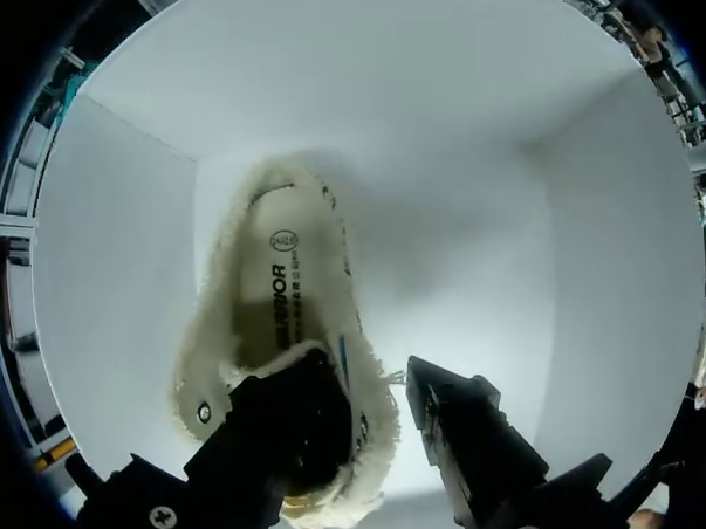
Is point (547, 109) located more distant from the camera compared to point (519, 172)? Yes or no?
No.
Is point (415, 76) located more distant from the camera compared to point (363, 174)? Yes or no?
No.
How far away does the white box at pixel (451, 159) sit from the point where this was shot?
~15.8 centimeters.
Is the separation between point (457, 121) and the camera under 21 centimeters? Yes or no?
Yes.
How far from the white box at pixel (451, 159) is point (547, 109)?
~8.7 centimeters.
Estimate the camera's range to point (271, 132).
~15.1 centimeters.
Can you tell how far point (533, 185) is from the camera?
~15.5 centimeters.
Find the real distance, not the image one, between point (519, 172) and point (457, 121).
~6.7 centimeters.
